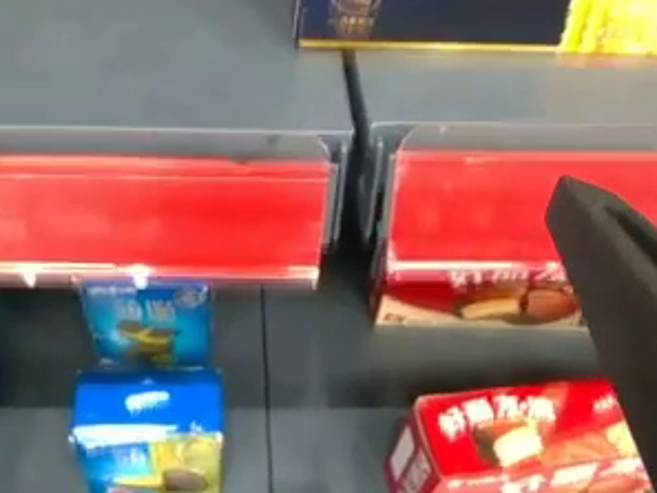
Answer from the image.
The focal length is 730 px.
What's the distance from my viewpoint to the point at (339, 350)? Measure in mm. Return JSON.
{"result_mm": 667}
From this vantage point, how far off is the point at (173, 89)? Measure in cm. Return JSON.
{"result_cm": 23.6}
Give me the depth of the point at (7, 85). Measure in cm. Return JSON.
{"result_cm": 22.8}
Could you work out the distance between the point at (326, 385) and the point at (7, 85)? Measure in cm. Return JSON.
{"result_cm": 46.6}
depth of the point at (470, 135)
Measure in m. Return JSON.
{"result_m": 0.239}
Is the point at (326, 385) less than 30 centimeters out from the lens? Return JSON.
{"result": false}
